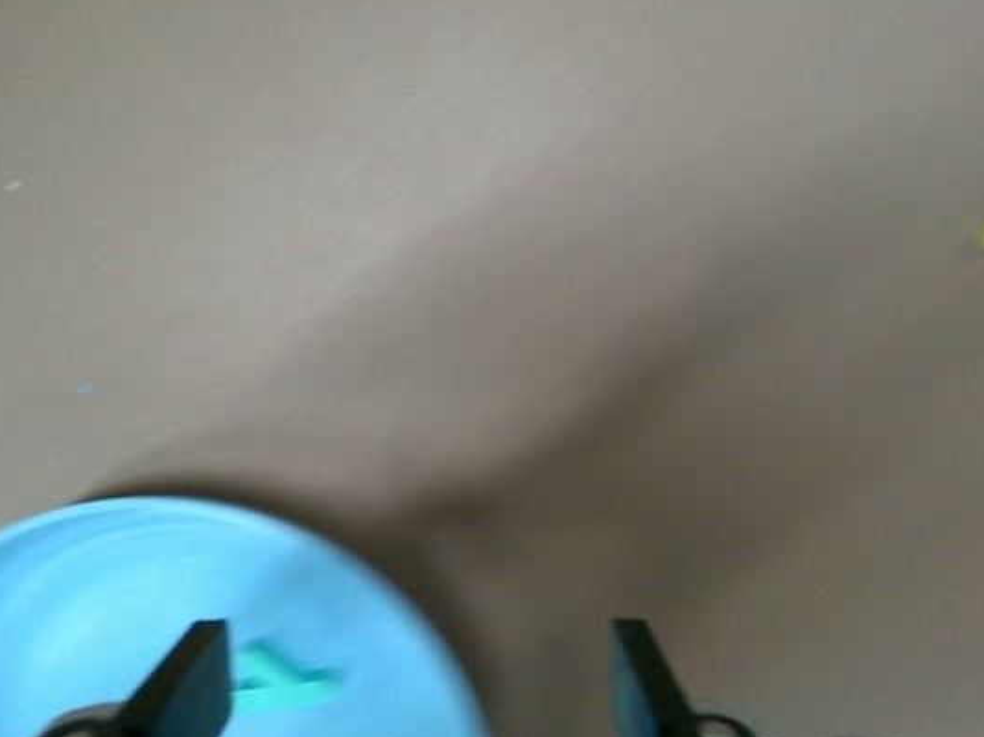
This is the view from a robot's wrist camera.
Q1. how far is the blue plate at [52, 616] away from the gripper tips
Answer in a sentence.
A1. The distance from the fingertips to the blue plate at [52, 616] is 14.4 centimetres.

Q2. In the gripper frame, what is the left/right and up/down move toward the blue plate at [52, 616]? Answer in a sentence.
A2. Aligning the claw with the blue plate at [52, 616] in the tool frame takes 12.5 centimetres to the left and 2.4 centimetres down.

